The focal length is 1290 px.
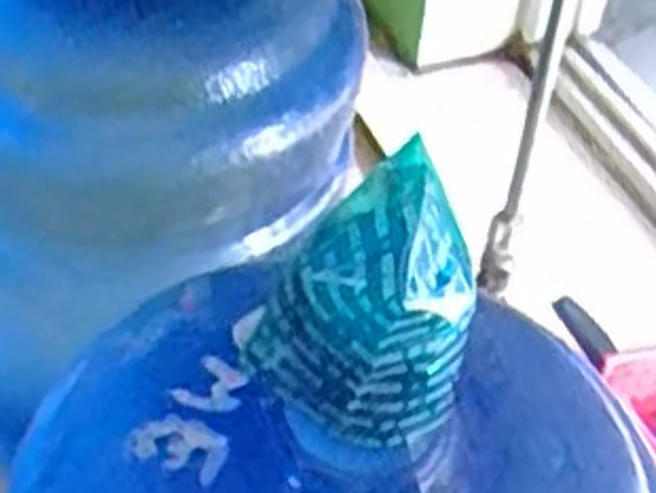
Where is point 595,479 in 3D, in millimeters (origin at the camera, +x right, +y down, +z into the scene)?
(98, 85, 492)

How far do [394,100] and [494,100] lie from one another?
4.15 inches

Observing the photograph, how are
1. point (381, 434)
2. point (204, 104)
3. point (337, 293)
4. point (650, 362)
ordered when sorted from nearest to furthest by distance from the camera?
point (337, 293), point (381, 434), point (204, 104), point (650, 362)

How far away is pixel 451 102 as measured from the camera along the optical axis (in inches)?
52.69

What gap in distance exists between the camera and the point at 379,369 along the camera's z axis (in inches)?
15.98

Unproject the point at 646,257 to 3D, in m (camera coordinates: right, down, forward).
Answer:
(0.288, 0.008, 1.200)

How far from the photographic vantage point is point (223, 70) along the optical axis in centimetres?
67.0

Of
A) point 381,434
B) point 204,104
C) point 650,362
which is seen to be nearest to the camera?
point 381,434

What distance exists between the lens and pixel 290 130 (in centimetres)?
68.7

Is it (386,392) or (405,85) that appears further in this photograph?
(405,85)

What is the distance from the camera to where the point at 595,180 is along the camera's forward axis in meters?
1.199

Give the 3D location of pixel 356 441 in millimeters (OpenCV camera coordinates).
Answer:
(9, 66, 445)

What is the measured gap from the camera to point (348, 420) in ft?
1.433

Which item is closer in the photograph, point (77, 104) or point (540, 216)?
point (77, 104)

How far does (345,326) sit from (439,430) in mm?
91

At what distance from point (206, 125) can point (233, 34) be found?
52mm

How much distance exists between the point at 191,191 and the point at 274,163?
5.0 centimetres

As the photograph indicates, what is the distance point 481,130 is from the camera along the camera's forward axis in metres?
1.333

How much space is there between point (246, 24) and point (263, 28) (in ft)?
0.034

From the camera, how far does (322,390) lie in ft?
1.411

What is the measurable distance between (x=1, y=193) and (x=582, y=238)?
2.000ft

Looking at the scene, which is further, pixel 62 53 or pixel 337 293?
pixel 62 53

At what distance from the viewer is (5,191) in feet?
2.321
